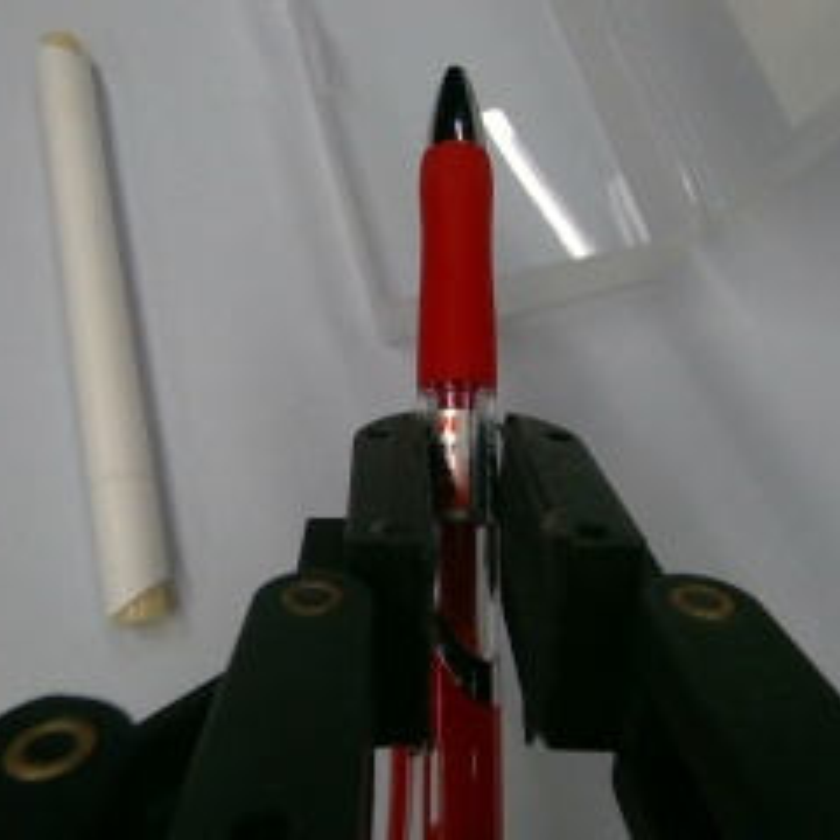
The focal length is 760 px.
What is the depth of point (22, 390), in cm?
17.0
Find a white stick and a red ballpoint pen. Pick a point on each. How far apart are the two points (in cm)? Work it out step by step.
White stick: pixel (103, 351), depth ~ 16.4 cm
Red ballpoint pen: pixel (449, 782), depth ~ 8.6 cm
Difference across the image ~ 8.8 cm
Depth difference = 16.4 - 8.6 = 7.8 cm
Total distance = sqrt(difference across the image**2 + depth difference**2) = sqrt(8.8**2 + 7.8**2) = 11.8 cm
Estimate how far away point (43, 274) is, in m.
0.180
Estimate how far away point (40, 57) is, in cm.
18.6
